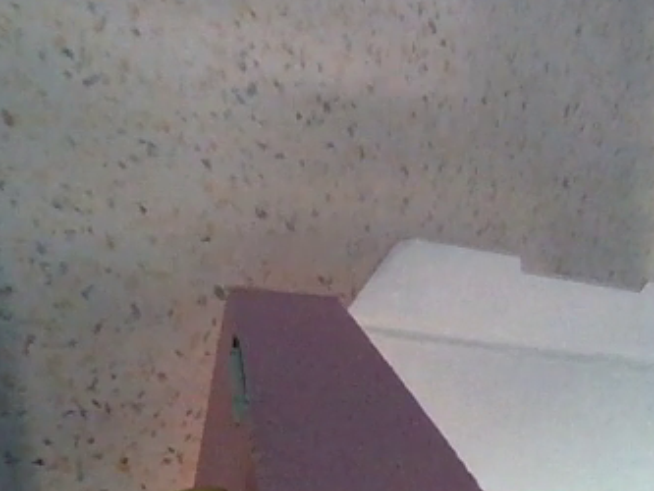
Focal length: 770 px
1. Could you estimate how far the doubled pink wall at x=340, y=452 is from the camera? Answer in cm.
9.3
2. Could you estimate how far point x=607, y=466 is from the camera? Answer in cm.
22.9
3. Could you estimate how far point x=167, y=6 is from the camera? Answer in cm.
19.8
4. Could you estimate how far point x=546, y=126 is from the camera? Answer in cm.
32.6
